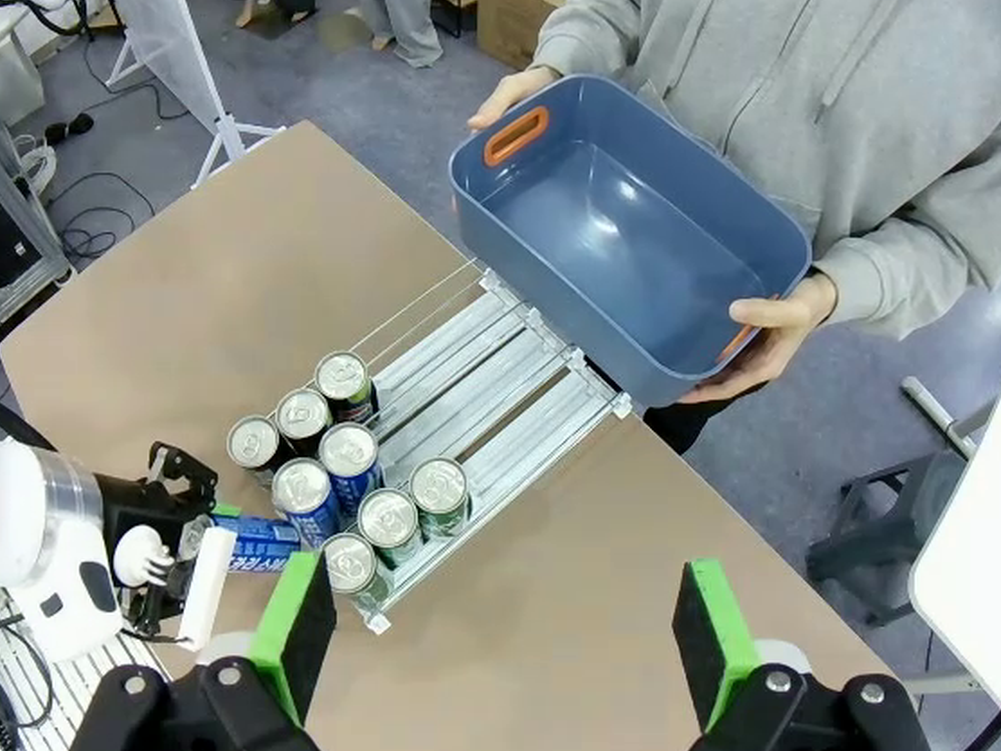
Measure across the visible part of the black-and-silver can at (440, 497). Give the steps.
True span ≈ 4.8 cm
Opposite edges: (413, 497), (468, 497)
Apparent span = 468 - 413 = 55 px
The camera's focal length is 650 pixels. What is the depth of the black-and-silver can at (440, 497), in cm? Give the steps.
Depth = focal length * true span / apparent span = 650 * 4.8 / 55 = 56.7 cm
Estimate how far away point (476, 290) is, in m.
0.81
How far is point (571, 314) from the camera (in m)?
0.54
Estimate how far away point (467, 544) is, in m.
0.68
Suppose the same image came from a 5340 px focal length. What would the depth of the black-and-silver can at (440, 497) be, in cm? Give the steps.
Depth = focal length * true span / apparent span = 5340 * 4.8 / 55 = 466.0 cm
